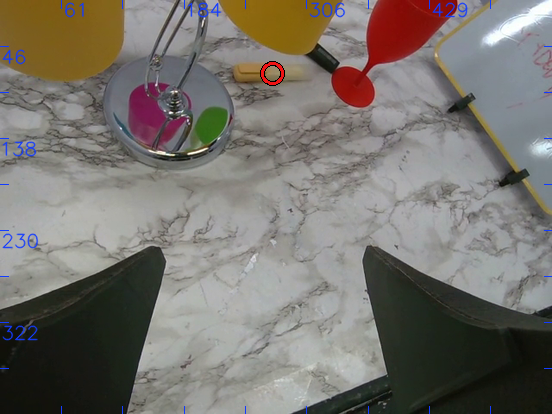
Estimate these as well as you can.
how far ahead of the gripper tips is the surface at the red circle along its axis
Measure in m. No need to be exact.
Around 0.36 metres.
